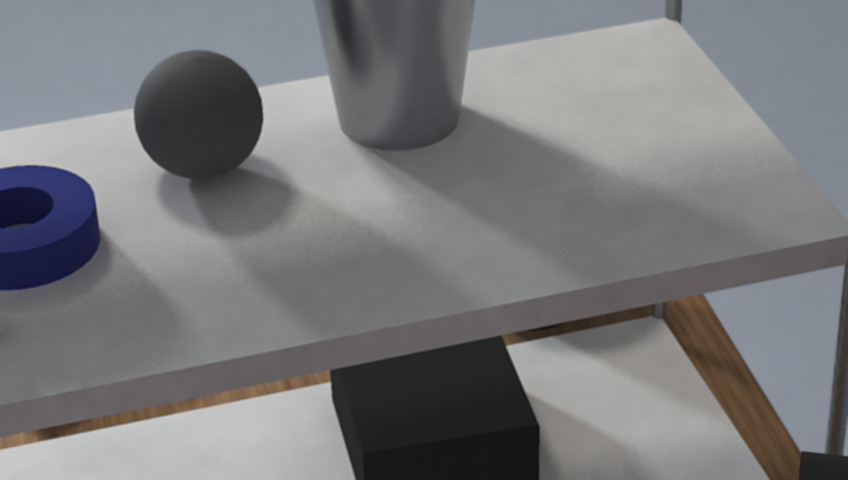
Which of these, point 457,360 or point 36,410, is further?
point 457,360

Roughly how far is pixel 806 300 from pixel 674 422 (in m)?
1.246

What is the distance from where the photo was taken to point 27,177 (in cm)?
87.5

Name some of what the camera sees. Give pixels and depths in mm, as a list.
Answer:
- ball [198,114]: 868 mm

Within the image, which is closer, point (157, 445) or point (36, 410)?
point (36, 410)

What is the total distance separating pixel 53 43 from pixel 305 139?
76.05 inches

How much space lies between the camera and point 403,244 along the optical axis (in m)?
0.859

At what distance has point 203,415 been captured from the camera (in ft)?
3.482

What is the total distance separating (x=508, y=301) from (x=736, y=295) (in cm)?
147.8

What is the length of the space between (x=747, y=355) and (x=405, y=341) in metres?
1.408

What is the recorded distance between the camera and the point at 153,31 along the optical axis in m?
2.815

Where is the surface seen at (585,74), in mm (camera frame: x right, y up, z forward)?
(77, 79, 972)

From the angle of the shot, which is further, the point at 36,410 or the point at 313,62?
the point at 313,62

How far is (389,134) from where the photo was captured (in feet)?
3.000

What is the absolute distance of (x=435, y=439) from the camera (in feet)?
3.202

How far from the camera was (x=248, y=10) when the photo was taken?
112.53 inches

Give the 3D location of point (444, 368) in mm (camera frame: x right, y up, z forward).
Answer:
(10, -64, 1021)

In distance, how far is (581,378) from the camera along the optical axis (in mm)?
1078
